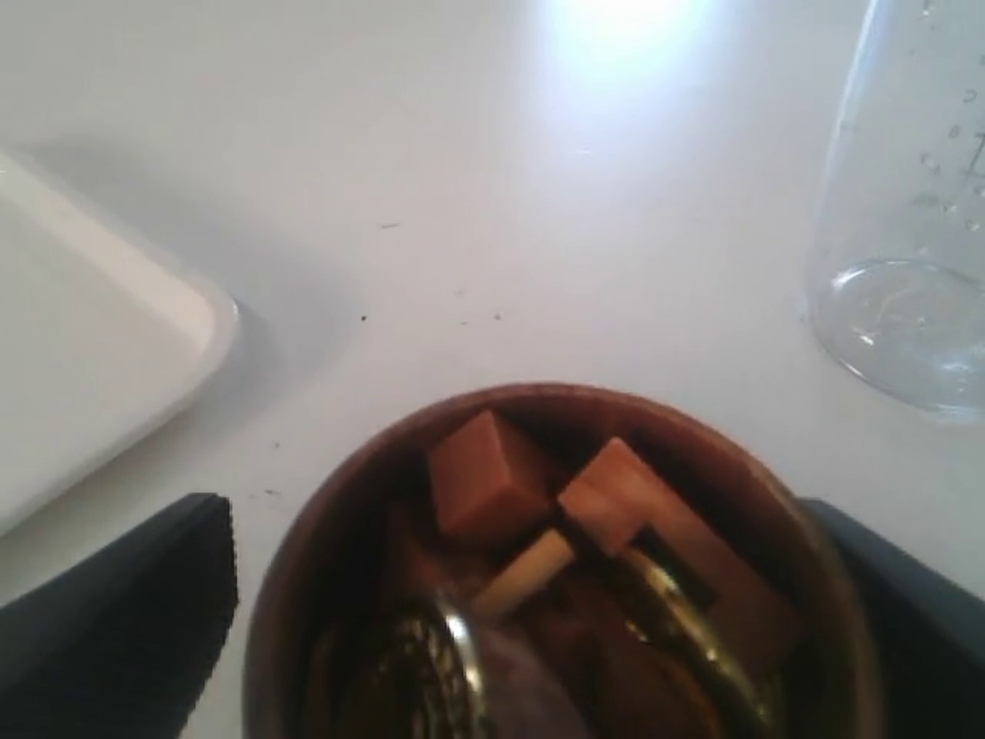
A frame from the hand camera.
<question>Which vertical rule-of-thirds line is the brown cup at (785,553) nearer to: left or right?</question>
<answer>right</answer>
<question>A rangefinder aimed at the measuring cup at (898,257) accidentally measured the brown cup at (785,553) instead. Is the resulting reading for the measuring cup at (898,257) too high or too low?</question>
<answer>too low</answer>
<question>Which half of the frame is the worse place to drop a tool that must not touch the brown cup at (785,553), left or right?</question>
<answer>right</answer>
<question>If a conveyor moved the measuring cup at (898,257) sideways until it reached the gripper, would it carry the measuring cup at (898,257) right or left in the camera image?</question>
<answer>left</answer>
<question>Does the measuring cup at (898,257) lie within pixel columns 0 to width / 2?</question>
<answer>no</answer>
